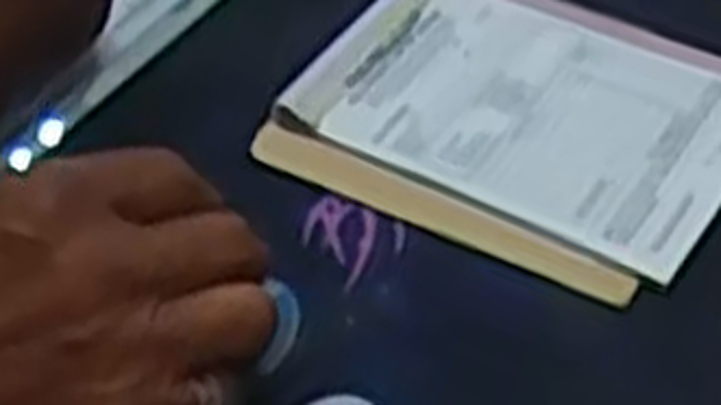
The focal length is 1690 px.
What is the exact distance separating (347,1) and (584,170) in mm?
155

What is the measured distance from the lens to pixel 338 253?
1.985 ft

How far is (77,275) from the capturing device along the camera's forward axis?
504 mm

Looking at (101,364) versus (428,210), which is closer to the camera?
(101,364)

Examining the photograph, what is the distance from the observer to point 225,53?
2.384ft

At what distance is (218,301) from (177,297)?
13 millimetres

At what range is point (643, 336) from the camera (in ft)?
1.867

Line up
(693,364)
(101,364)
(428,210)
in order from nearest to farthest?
(101,364) → (693,364) → (428,210)

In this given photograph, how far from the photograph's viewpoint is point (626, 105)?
0.642 metres

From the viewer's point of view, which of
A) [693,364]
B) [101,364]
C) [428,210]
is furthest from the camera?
[428,210]

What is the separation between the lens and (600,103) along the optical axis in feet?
2.106

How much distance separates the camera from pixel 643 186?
60.9 centimetres

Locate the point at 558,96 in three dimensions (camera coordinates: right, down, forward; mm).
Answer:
(76, -40, 645)

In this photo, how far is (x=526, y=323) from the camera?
57.6 centimetres

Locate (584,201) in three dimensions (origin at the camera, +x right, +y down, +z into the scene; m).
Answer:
(0.080, 0.000, 0.602)

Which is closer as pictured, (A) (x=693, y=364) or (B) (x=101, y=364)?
(B) (x=101, y=364)

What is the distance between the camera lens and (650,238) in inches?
23.35

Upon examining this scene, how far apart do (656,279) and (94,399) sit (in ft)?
0.652

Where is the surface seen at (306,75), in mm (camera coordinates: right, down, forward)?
(-21, -50, 663)

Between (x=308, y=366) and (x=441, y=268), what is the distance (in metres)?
0.062

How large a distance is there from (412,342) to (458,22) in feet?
0.558
